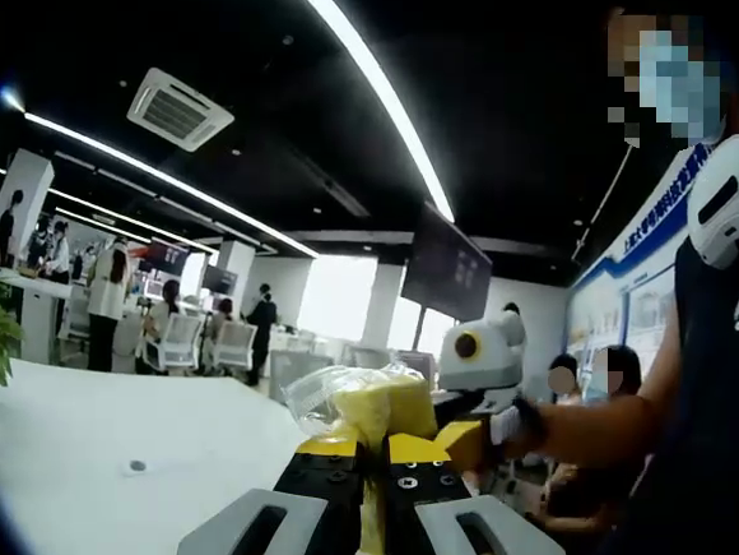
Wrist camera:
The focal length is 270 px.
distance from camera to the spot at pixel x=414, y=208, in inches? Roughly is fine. 130 inches.
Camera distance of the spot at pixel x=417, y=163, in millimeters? 1903 millimeters.
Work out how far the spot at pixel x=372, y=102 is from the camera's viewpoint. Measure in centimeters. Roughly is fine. 176 centimeters.
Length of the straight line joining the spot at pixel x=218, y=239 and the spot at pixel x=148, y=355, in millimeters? 4184 millimeters.
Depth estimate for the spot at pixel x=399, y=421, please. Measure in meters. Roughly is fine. 0.11 meters.
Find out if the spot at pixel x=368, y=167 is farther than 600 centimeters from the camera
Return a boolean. False
